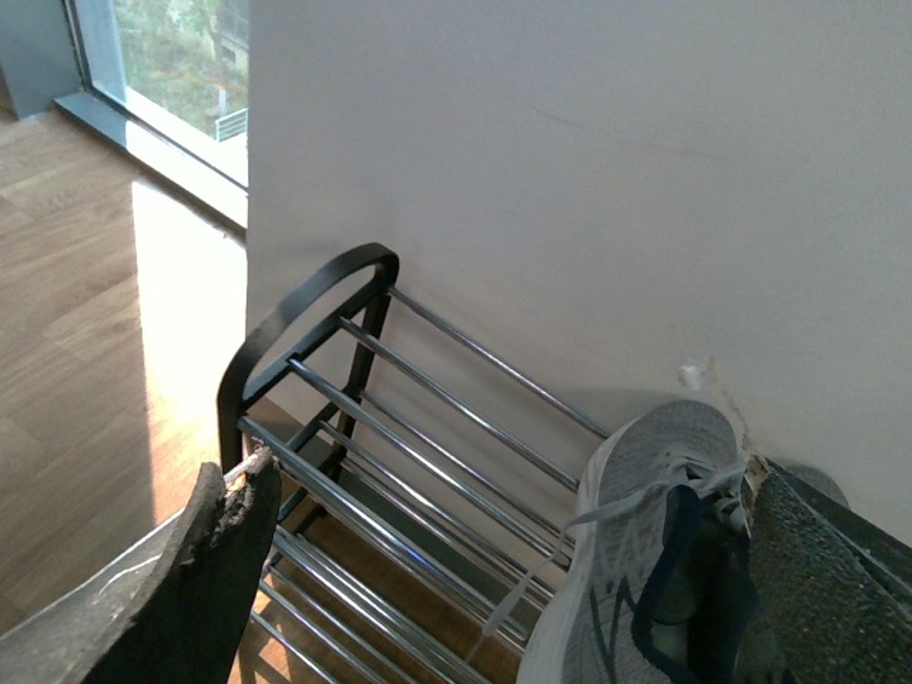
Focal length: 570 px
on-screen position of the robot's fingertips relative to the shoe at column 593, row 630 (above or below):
above
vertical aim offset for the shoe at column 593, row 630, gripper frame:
19.6 cm down
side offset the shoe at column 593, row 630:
6.1 cm right
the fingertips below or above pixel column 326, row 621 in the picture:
above
